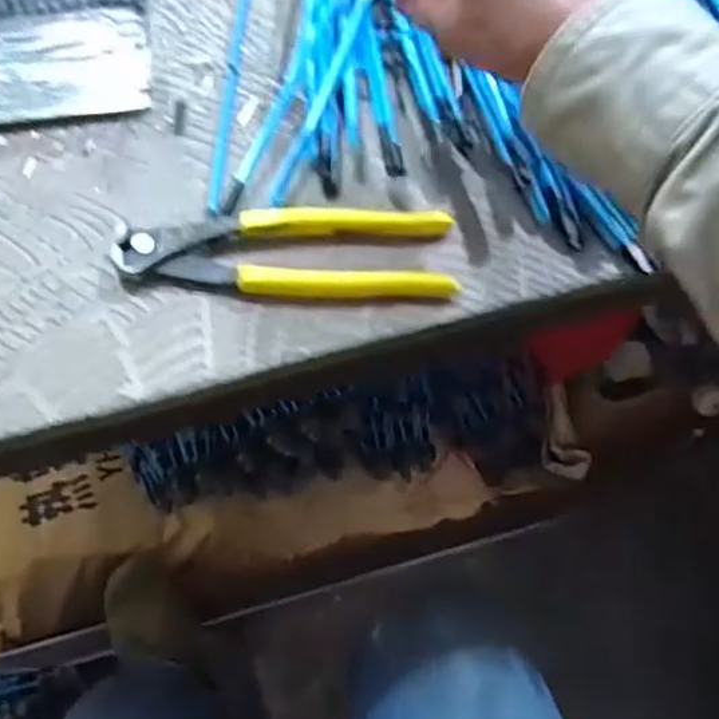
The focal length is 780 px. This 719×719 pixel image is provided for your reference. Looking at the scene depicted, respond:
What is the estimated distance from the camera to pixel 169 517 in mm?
908

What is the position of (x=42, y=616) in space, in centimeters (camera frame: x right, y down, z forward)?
(-36.8, 29.8, 88.3)

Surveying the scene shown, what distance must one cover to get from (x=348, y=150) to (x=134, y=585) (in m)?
0.648

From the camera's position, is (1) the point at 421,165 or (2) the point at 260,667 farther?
(2) the point at 260,667

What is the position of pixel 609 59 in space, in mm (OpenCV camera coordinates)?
(82, -98, 265)

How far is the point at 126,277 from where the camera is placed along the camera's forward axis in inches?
15.18

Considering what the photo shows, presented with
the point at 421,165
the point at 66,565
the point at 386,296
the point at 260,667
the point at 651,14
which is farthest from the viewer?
the point at 260,667

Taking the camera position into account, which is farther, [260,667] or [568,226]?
[260,667]

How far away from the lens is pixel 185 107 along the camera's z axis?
0.442 meters

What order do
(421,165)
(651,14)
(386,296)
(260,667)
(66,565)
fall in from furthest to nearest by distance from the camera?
(260,667)
(66,565)
(421,165)
(386,296)
(651,14)

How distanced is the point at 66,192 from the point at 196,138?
3.00 inches

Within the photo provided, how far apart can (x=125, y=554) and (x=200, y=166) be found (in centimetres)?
60.3

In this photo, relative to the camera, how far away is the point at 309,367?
0.379m

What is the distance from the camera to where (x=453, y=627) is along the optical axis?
41.23 inches

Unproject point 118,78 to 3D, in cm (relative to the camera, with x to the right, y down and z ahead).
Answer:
(-13.8, -16.1, 44.6)

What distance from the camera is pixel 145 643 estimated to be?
89.5 cm

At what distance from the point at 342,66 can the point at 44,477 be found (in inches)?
26.45

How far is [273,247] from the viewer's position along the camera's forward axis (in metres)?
0.396

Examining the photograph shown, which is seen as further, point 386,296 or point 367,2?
point 367,2

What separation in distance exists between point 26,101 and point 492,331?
614 mm

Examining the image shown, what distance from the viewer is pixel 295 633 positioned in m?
1.014

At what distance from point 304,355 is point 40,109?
21.4cm

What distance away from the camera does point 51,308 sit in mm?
376
